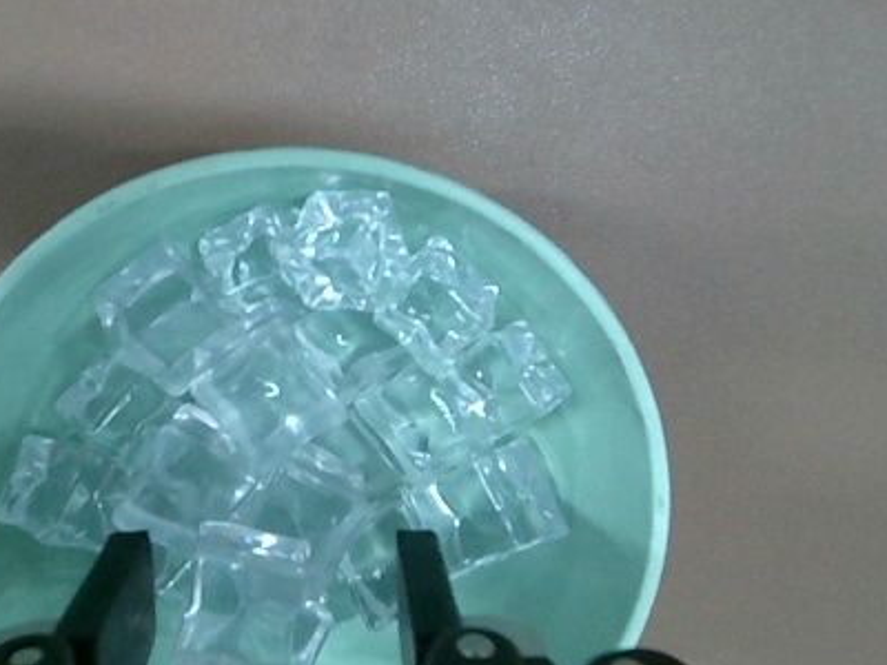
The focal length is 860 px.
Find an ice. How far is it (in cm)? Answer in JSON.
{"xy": [258, 626], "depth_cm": 18.1}
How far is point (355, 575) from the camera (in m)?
0.183
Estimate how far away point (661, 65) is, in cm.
19.0
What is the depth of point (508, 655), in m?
0.113
